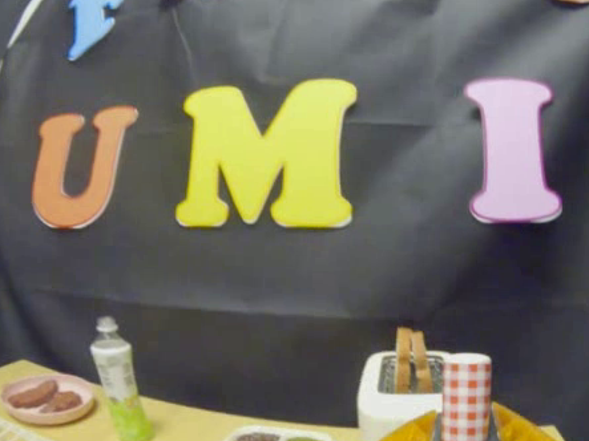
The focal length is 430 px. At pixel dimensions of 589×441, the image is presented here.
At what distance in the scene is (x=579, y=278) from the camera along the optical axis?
65.7 centimetres

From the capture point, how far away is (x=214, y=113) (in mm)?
879

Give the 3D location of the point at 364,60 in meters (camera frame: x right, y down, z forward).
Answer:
(0.117, -0.372, 0.812)

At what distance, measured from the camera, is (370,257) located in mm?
769

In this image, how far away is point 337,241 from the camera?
788 mm

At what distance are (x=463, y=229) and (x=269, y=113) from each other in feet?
1.523

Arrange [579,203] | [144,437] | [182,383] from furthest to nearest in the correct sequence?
1. [182,383]
2. [579,203]
3. [144,437]

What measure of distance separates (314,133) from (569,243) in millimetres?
547

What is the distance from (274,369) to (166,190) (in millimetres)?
465

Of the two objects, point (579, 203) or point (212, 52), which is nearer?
point (579, 203)

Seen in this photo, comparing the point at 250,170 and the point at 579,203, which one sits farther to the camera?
the point at 250,170

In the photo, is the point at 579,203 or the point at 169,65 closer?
the point at 579,203

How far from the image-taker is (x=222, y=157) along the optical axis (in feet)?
2.835

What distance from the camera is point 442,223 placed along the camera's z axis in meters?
0.738

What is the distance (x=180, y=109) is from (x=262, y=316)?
1.724 feet

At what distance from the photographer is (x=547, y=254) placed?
0.681 metres

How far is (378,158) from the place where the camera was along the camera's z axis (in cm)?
78.5

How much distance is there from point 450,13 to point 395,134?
34.4 cm

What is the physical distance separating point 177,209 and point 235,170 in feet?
0.509

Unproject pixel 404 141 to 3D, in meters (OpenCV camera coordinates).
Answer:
(0.200, -0.172, 0.776)

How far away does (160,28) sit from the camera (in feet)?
3.082

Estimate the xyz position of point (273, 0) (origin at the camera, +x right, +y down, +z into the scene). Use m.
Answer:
(-0.105, -0.569, 0.874)

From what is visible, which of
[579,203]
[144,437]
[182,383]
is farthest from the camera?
[182,383]
